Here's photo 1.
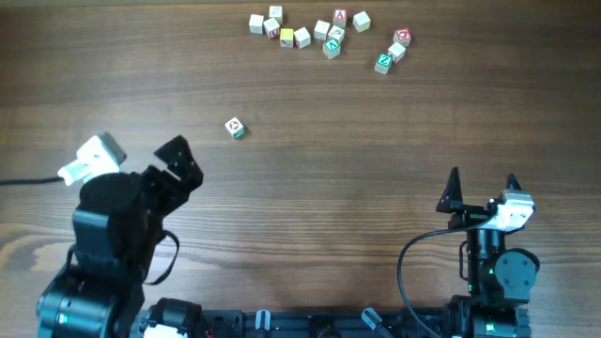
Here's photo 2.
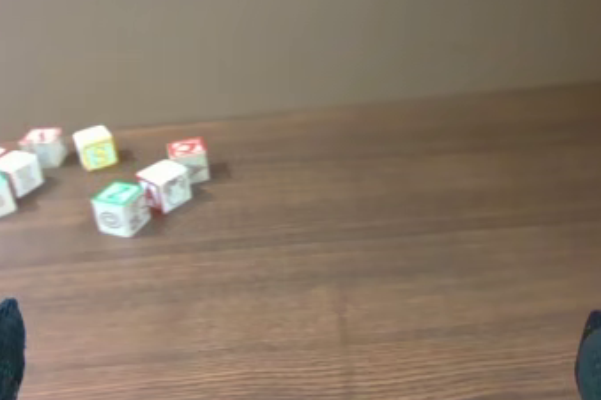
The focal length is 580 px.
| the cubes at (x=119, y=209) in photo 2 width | 4 centimeters |
